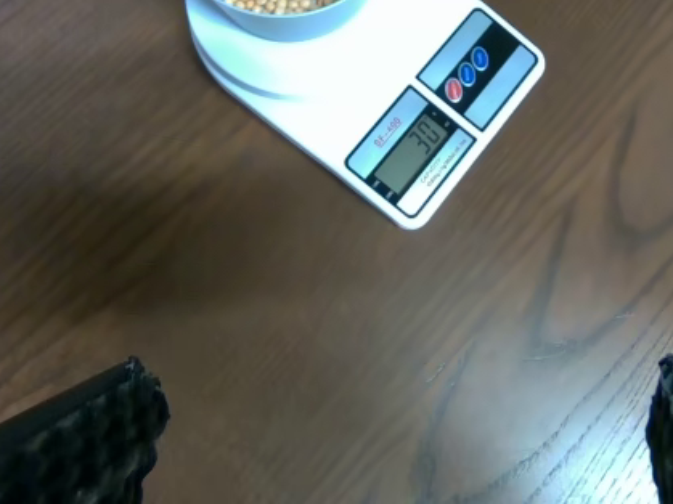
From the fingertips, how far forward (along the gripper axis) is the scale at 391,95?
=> about 0.259 meters
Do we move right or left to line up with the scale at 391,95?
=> left
